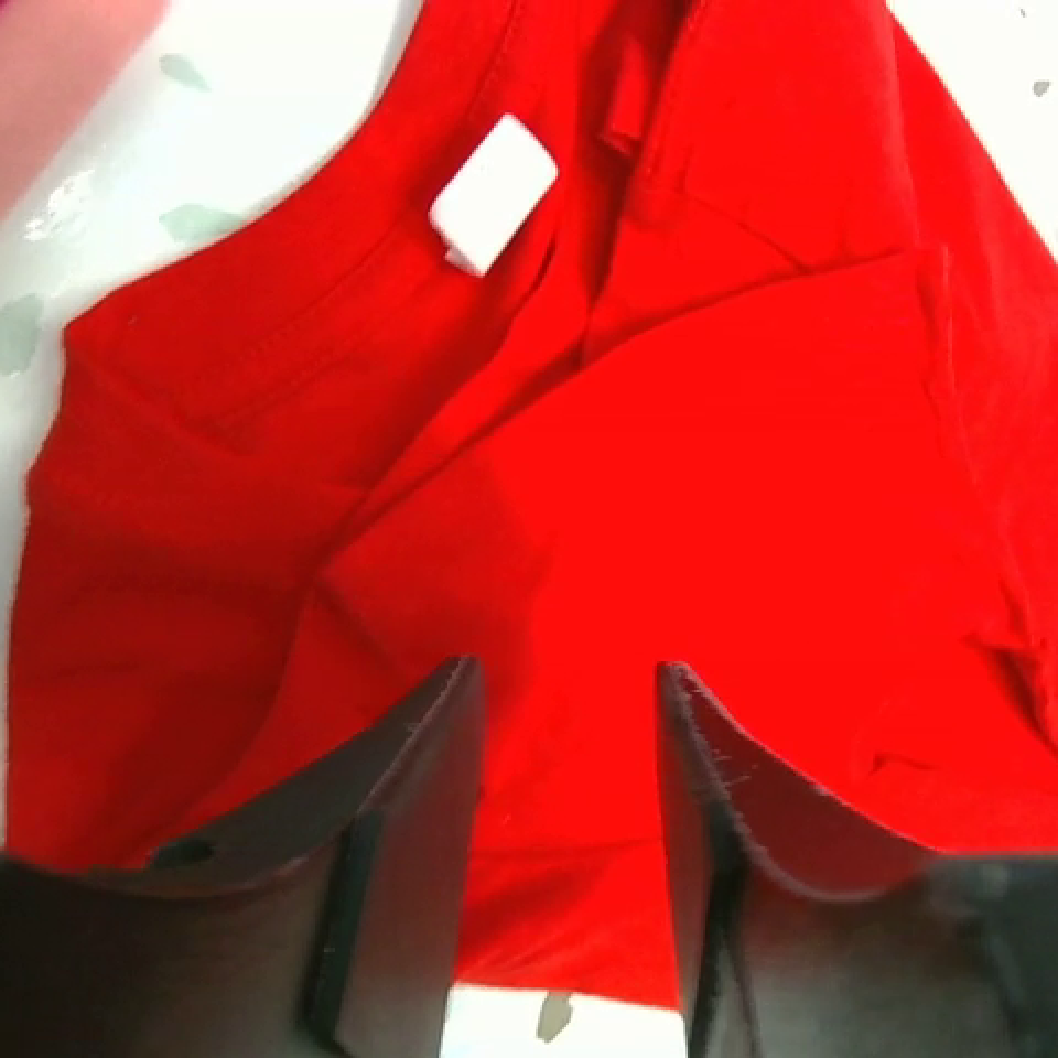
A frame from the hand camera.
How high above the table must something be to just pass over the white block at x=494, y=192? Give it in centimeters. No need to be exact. ~2 centimeters
